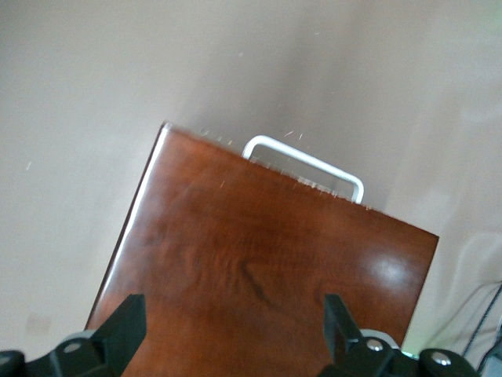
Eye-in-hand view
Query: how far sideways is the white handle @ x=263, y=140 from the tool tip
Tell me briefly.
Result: Approximately 2.7cm to the right.
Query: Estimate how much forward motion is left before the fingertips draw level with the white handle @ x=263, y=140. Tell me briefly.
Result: Roughly 36.0cm ahead of the tips.
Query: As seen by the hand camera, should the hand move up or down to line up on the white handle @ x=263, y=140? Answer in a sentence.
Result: It has to go up to point at the white handle @ x=263, y=140.
